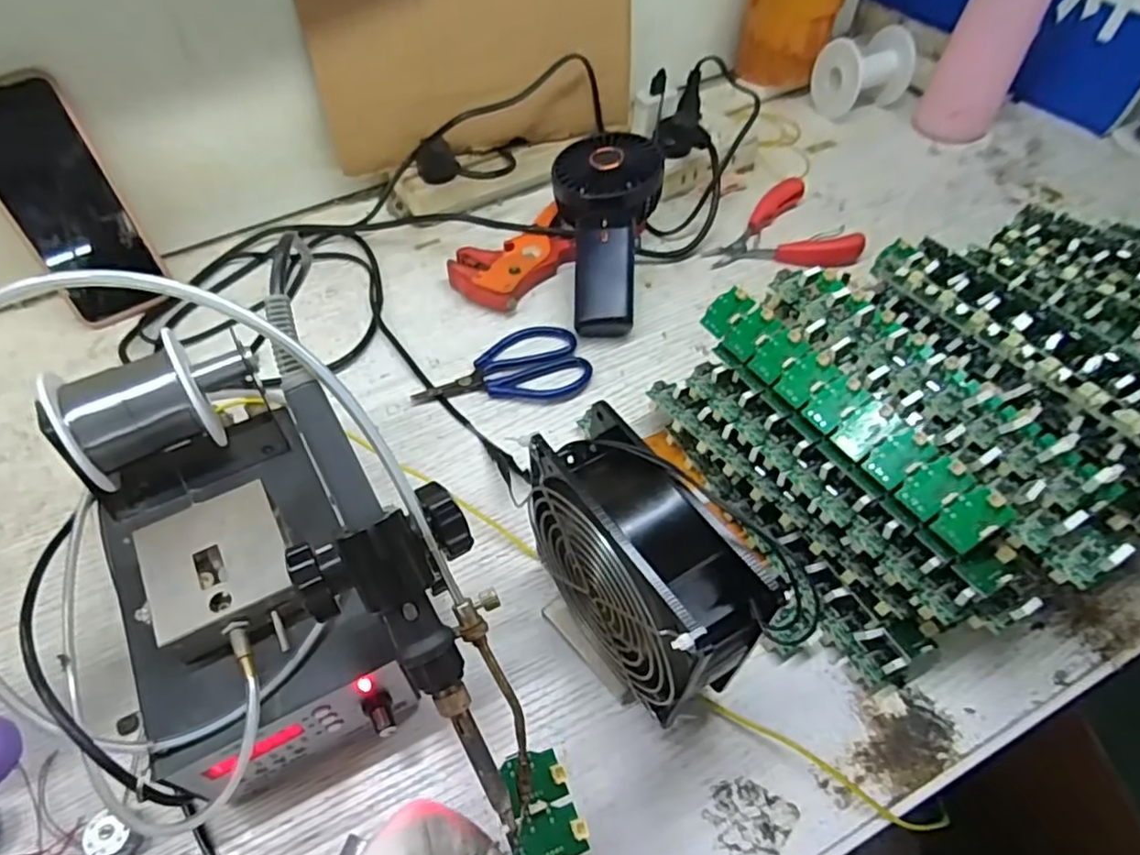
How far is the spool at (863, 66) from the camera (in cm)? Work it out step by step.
Edge pixels: (809, 86), (916, 59)
Actual span ≈ 10.7 cm
Span in pixels = √((916 - 809)² + (86 - 59)²) = 110 px
Focal length ≈ 650 px
Distance = focal length × actual span / span in pixels = 650 × 10.7 / 110 = 63.2 cm
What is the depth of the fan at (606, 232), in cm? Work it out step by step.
Edge pixels: (607, 132), (607, 337)
Actual span ≈ 16.2 cm
Span in pixels = 337 - 132 = 205 px
Distance = focal length × actual span / span in pixels = 650 × 16.2 / 205 = 51.4 cm
